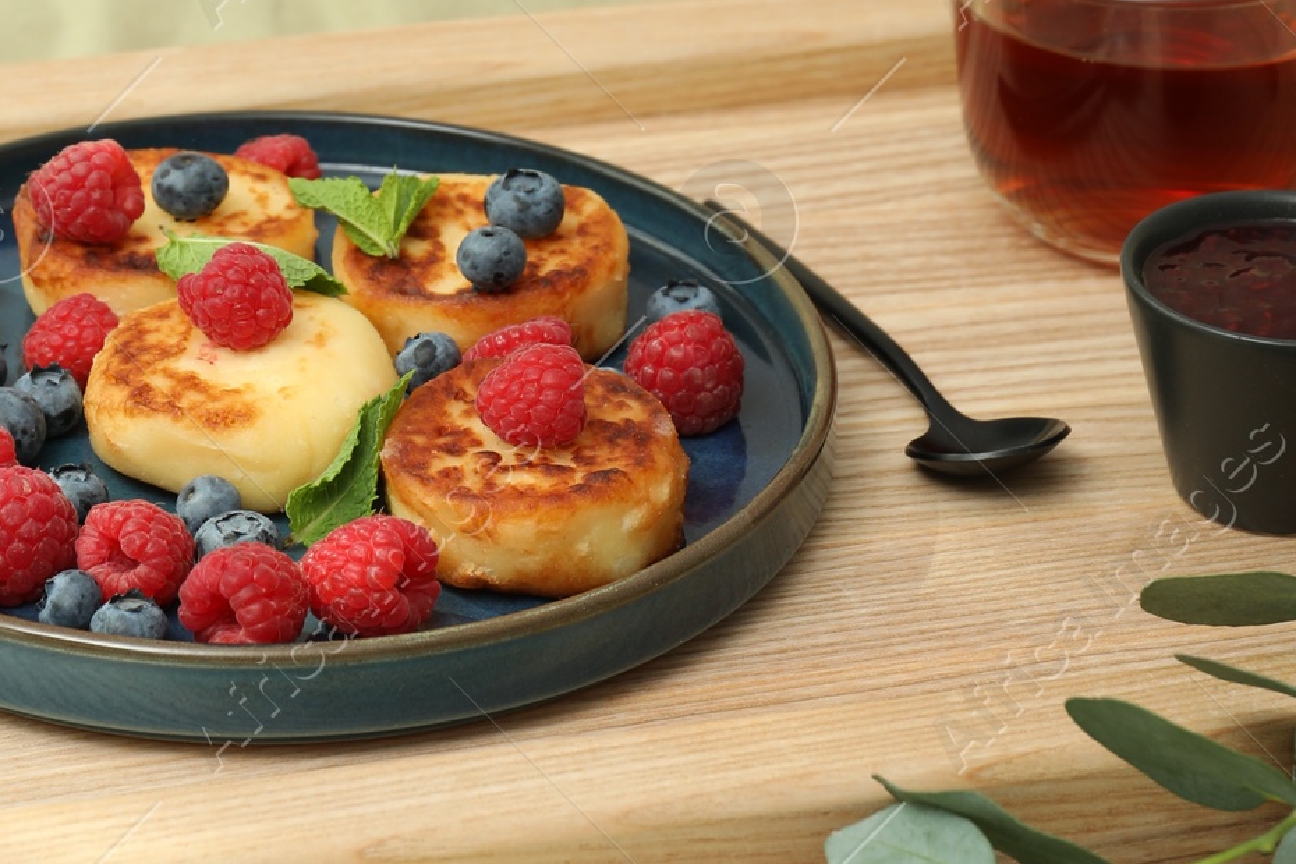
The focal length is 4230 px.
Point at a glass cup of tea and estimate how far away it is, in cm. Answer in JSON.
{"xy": [1153, 21], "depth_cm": 109.3}
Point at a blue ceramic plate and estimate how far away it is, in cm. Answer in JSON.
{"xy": [336, 673], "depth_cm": 90.7}
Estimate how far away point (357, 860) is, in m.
0.882
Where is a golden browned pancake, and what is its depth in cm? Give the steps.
Position in the image: (233, 399)
Edge pixels: (85, 413), (386, 382)
Span in pixels = sqrt((386 - 85)^2 + (413 - 382)^2) = 303 px
Physical span: about 7.1 cm
Depth = focal length * physical span / span in pixels = 4230 * 7.1 / 303 = 99.1 cm
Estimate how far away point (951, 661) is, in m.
0.947
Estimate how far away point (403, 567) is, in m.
0.924
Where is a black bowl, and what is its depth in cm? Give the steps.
Position in the image: (1279, 386)
Edge pixels: (1275, 188), (1282, 533)
Span in pixels = sqrt((1282 - 1275)^2 + (533 - 188)^2) = 345 px
Physical span: about 8.0 cm
Depth = focal length * physical span / span in pixels = 4230 * 8.0 / 345 = 98.1 cm
